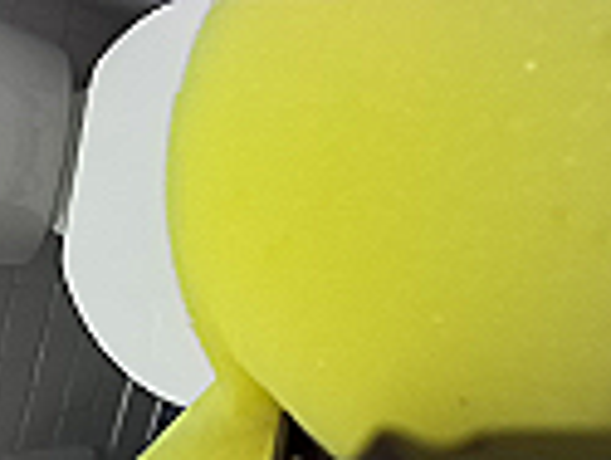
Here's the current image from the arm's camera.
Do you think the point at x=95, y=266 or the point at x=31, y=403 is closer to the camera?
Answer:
the point at x=95, y=266
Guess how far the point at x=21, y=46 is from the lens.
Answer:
around 0.548 meters
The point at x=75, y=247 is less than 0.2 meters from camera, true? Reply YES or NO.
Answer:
NO
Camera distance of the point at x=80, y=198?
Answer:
around 0.479 meters
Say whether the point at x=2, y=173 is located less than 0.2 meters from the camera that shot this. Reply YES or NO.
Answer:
NO
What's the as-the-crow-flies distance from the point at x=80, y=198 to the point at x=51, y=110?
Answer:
around 0.181 meters
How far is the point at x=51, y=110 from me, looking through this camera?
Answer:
around 0.564 meters
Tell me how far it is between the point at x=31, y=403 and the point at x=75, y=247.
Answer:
around 0.628 meters
